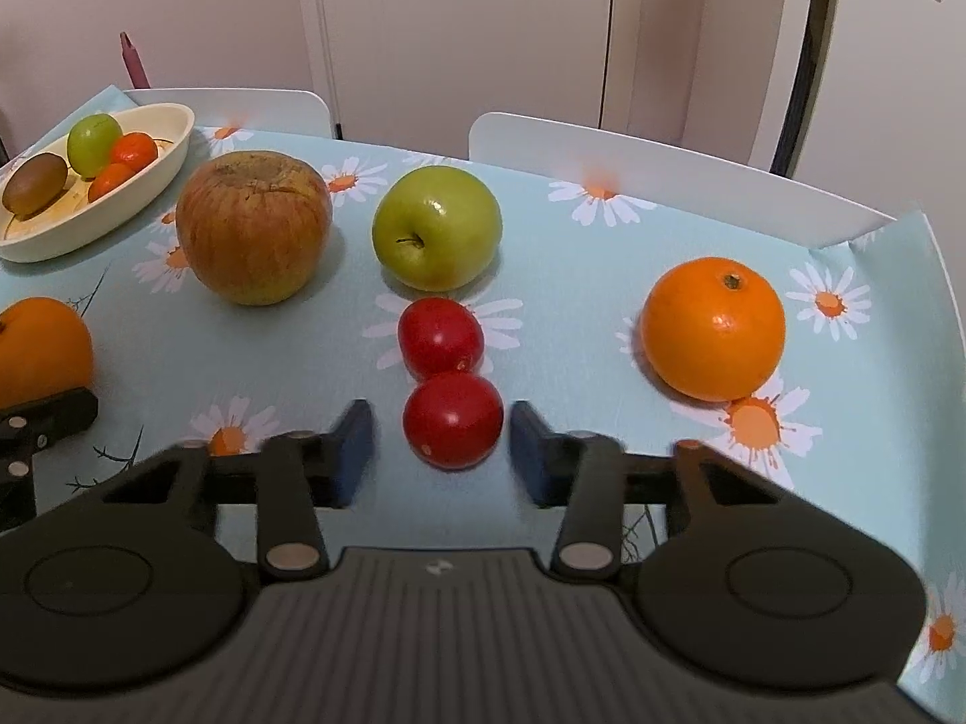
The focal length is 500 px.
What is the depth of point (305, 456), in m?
0.093
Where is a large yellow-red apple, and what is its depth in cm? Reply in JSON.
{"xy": [254, 219], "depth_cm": 18.2}
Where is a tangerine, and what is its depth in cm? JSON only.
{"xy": [711, 324], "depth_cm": 15.4}
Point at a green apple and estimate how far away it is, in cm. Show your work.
Location: (436, 231)
Endpoints: (395, 275), (481, 181)
Span in pixels = √((481 - 395)² + (275 - 181)²) = 127 px
Physical span ≈ 5.2 cm
Depth = focal length · physical span / span in pixels = 500 · 5.2 / 127 = 20.5 cm
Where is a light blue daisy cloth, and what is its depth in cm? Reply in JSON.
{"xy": [856, 424], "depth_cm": 15.0}
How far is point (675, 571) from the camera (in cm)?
5.0
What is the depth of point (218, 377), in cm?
19.2
